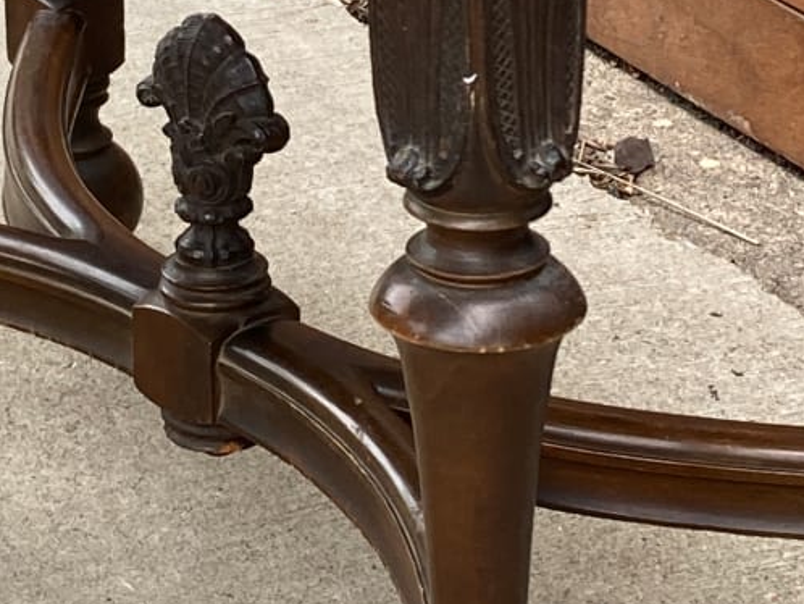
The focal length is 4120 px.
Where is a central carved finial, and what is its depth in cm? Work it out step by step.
Position in the image: (212, 134)
Edges: (204, 15), (221, 267)
Size in pixels = √((221 - 204)² + (267 - 15)²) = 253 px
True size ≈ 15.6 cm
Depth = focal length · true size / size in pixels = 4120 · 15.6 / 253 = 254.0 cm
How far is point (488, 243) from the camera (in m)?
1.947
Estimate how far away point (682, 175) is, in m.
3.191
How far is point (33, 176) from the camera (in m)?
2.739
